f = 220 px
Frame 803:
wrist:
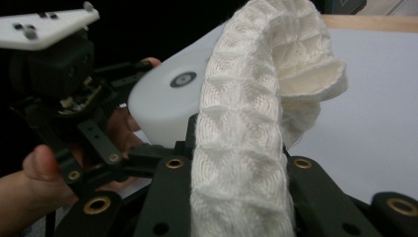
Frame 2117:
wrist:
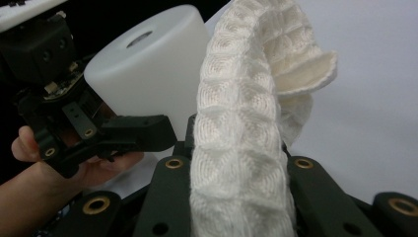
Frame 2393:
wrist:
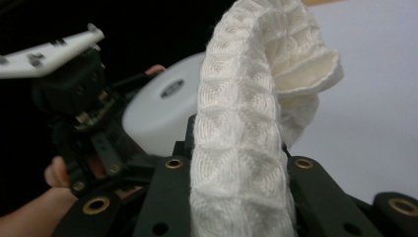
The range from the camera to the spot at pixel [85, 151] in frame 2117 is 13.4 cm.
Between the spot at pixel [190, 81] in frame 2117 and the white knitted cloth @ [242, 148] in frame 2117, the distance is 8.3 cm.
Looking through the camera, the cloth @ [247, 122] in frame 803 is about 6.7 cm away.
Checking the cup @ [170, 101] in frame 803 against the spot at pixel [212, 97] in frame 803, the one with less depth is the spot at pixel [212, 97] in frame 803.
